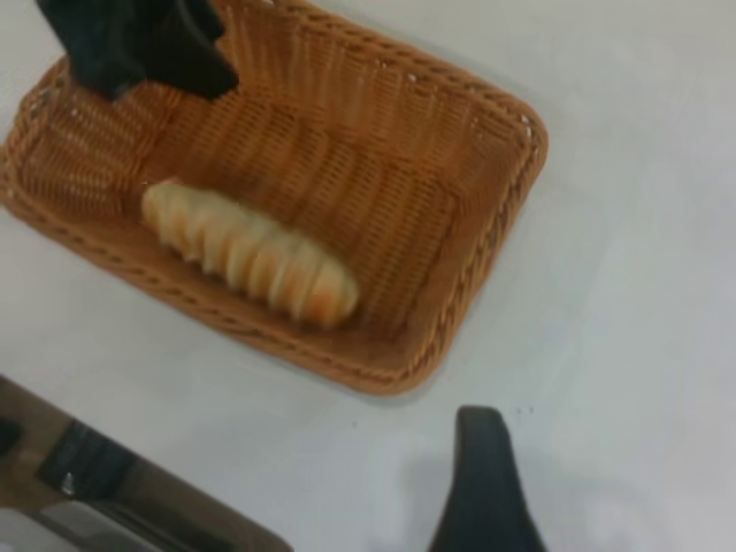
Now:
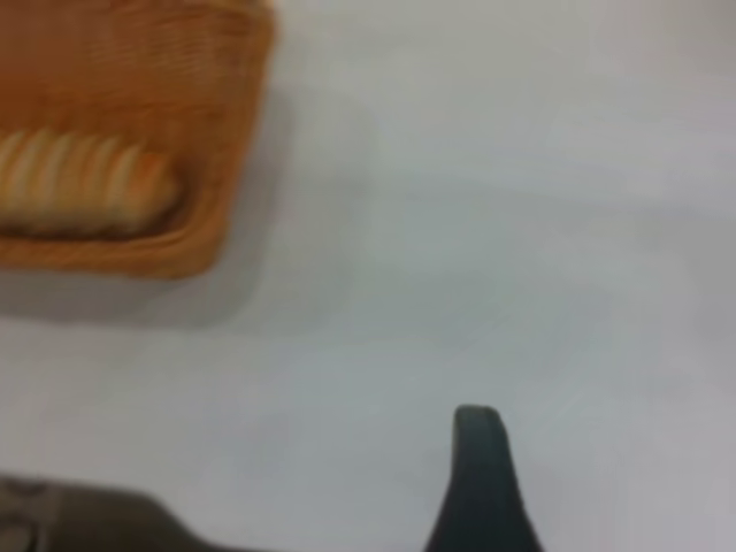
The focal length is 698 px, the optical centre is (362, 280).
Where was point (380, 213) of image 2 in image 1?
[583, 350]
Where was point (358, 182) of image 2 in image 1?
[572, 306]
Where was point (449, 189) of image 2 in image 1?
[665, 349]
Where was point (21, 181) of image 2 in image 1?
[258, 225]
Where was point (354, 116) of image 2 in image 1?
[594, 227]
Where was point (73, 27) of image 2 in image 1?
[347, 62]
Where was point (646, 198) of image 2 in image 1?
out of view
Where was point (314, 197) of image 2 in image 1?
[522, 307]
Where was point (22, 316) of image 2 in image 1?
[221, 333]
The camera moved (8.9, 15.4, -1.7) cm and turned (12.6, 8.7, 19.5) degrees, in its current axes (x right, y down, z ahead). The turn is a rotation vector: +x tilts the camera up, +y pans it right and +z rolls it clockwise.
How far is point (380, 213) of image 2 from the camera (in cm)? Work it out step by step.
Same point in image 1: (583, 350)
Lens distortion: small
Without the rotation = (583, 350) rotated by (-12.6, -8.7, -19.5) degrees = (514, 441)
Parallax in y = 441 - 213 = 228 px
Pixels from centre = 441 - 280 = 161 px
Depth = (focal length × move down - pixels from centre × move ahead) / parallax = (698 × 15.4 - 161 × (-1.7)) / 228 = (10749.2 - (-273.7)) / 228 = 11022.9 / 228 = 48.3 cm
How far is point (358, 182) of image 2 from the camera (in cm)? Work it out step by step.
Same point in image 1: (572, 306)
Lens distortion: small
Without the rotation = (572, 306) rotated by (-12.6, -8.7, -19.5) degrees = (488, 403)
Parallax in y = 403 - 182 = 221 px
Pixels from centre = 403 - 280 = 123 px
Depth = (focal length × move down - pixels from centre × move ahead) / parallax = (698 × 15.4 - 123 × (-1.7)) / 221 = (10749.2 - (-209.1)) / 221 = 10958.3 / 221 = 49.6 cm
